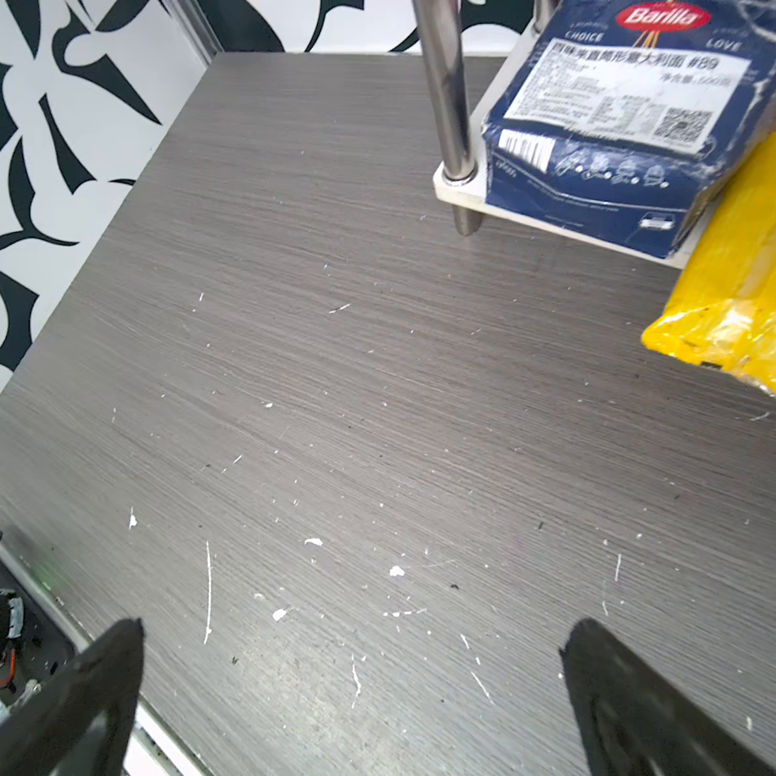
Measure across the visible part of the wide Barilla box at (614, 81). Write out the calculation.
Real size ~ 14.7 cm
Opposite edges: (536, 44), (750, 147)
Size in the image = sqrt((750 - 536)**2 + (147 - 44)**2) = 237 px
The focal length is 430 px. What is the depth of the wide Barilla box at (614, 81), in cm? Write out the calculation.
Depth = focal length * real size / size in the image = 430 * 14.7 / 237 = 26.7 cm
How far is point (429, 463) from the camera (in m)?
0.360
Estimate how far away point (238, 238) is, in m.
0.536
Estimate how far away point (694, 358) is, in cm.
25.5
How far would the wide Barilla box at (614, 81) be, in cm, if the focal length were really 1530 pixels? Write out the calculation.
Depth = focal length * real size / size in the image = 1530 * 14.7 / 237 = 94.9 cm
